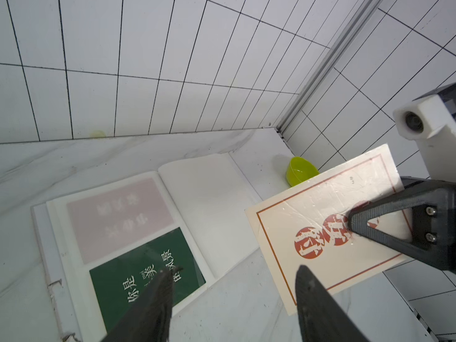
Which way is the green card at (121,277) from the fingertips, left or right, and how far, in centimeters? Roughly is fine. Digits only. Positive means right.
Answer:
-15
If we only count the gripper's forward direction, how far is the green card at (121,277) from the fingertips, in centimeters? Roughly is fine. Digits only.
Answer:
13
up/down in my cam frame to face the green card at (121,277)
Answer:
down
